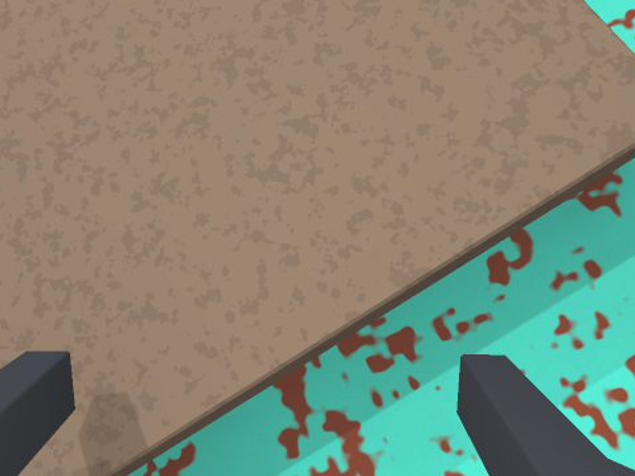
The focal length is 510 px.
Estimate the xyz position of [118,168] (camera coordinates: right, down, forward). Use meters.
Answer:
(-0.051, -0.018, 0.130)

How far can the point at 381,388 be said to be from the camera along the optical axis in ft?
0.442

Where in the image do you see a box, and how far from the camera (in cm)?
(214,187), 12.4 cm

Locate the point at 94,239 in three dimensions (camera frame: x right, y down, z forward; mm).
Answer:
(-56, 1, 127)

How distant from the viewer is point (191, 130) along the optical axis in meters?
0.128

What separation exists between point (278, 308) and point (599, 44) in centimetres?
9.4

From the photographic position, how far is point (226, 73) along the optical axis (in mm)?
130

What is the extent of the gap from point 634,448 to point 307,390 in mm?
80

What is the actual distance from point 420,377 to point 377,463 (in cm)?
2.4

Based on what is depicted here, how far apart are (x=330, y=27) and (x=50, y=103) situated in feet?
0.258

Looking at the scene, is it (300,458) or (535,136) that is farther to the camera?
(300,458)

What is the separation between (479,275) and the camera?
0.448 feet

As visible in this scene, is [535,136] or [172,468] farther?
[172,468]

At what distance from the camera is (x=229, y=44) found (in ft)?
0.432

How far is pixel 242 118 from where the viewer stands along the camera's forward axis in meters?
0.127

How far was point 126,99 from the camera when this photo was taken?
134 millimetres

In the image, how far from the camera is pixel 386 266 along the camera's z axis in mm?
113
